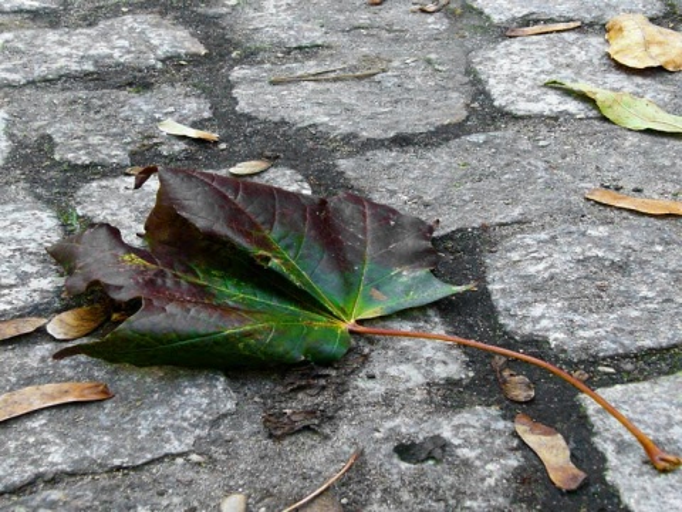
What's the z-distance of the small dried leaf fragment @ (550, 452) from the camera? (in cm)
48.4
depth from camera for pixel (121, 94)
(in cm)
71.9
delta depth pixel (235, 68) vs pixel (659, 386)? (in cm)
24.1
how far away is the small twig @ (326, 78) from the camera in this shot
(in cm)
73.6
